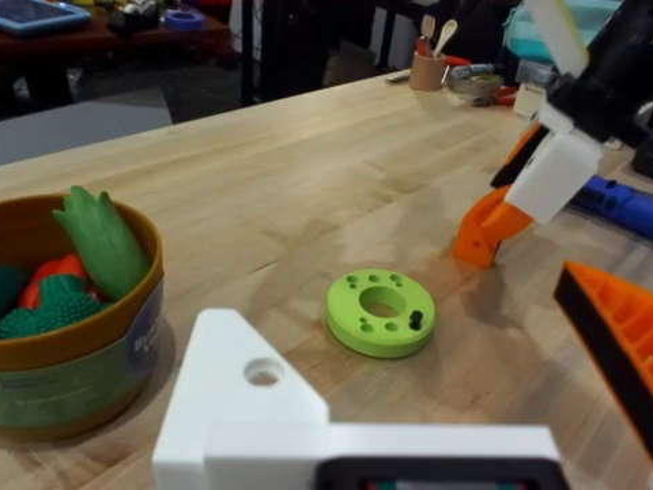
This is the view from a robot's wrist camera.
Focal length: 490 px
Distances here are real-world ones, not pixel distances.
the spot at pixel [86, 110] to the spot at pixel [45, 121] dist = 0.15 m
the spot at pixel [504, 264] to the spot at pixel [359, 53] straight line = 2.20 m
front-most of the spot at pixel [144, 26], the spot at pixel [340, 275] = the spot at pixel [340, 275]
distant one of the spot at pixel [60, 146], the spot at pixel [504, 264] = the spot at pixel [60, 146]
Distance (the spot at pixel [60, 146], the spot at pixel [340, 275]) = 1.46 m
the spot at pixel [86, 110] camera distance = 1.80 m
